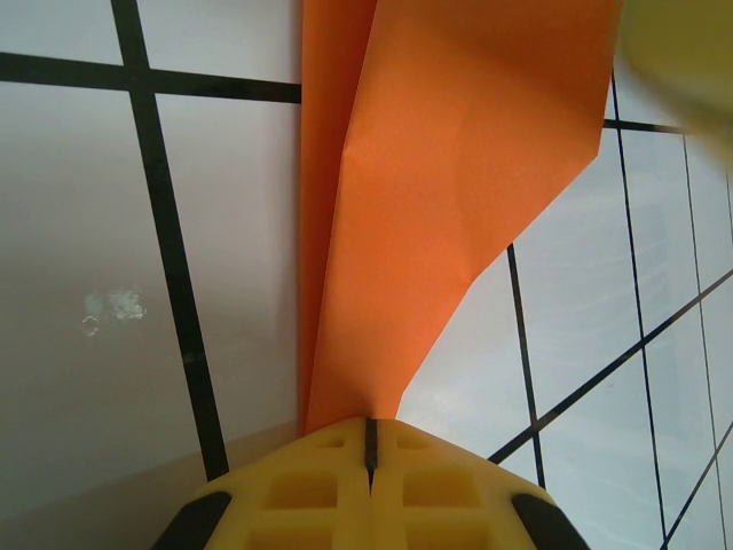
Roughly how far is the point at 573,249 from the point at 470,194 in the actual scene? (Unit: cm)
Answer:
9.4
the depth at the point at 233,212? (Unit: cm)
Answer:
8.2
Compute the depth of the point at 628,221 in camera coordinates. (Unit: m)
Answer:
0.203
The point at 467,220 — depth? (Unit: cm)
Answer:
9.4
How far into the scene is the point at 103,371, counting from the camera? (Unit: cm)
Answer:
6.8
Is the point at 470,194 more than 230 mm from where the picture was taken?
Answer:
No.
